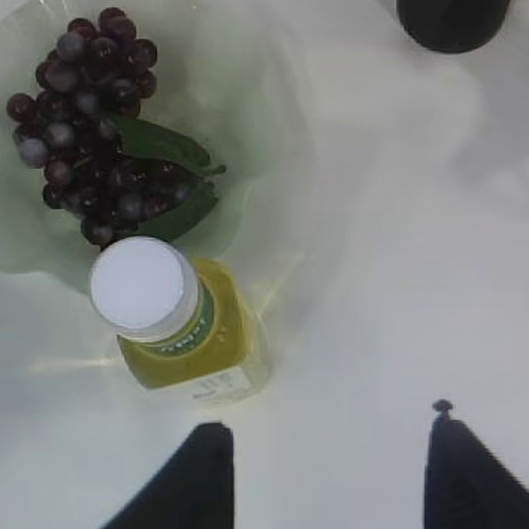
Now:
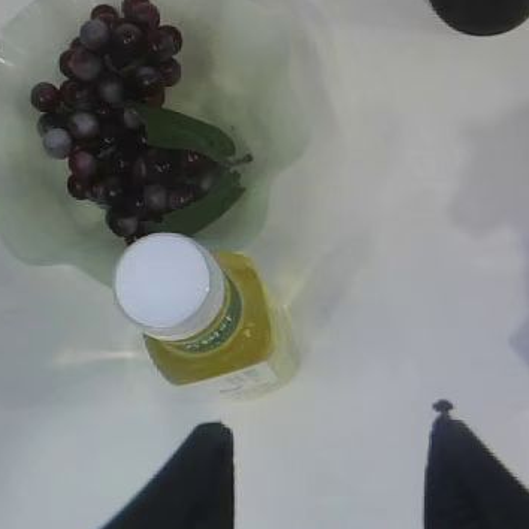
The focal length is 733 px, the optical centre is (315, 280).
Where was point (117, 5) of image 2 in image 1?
[93, 19]
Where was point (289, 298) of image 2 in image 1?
[262, 306]
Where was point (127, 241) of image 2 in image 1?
[102, 247]
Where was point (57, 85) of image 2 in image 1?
[33, 97]
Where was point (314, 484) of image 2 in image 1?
[286, 489]
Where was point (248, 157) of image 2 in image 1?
[222, 168]
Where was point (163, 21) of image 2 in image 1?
[139, 35]
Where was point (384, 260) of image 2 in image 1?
[356, 269]
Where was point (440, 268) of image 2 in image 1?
[409, 277]
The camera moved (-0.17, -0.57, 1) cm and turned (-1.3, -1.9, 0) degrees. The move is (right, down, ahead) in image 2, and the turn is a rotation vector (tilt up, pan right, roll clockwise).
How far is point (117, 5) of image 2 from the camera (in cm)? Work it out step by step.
Same point in image 1: (93, 19)
Lens distortion: small
With the camera's turn undone = (93, 19) rotated by (1.3, 1.9, 0) degrees = (118, 3)
Shift in y = 3 - 5 = -2 px, too small to triangulate
Depth by eye ~ 49.1 cm
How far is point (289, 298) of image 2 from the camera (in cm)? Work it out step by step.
Same point in image 1: (262, 306)
Lens distortion: small
With the camera's turn undone = (262, 306) rotated by (1.3, 1.9, 0) degrees = (286, 289)
Shift in y = 289 - 298 = -9 px, too small to triangulate
Depth by eye ~ 48.6 cm
